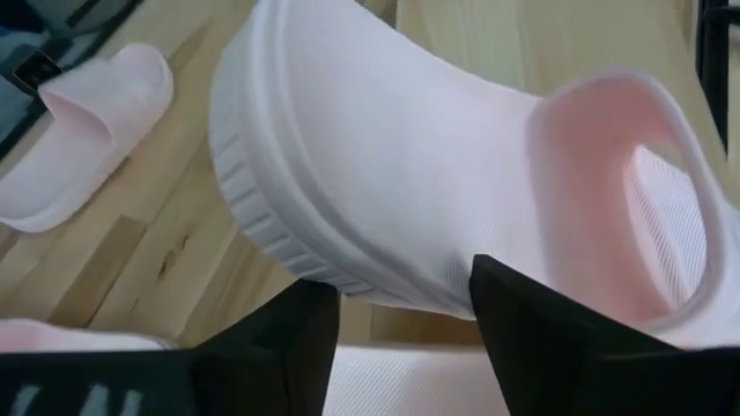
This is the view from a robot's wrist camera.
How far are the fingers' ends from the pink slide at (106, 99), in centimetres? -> Around 43.4 cm
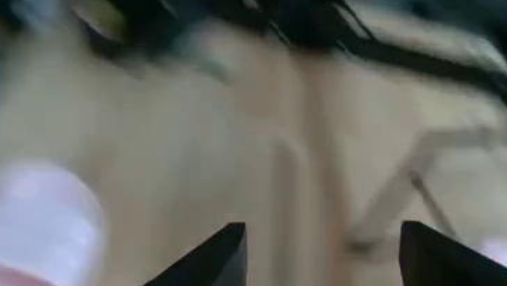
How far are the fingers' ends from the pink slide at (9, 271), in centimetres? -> Around 29.8 cm
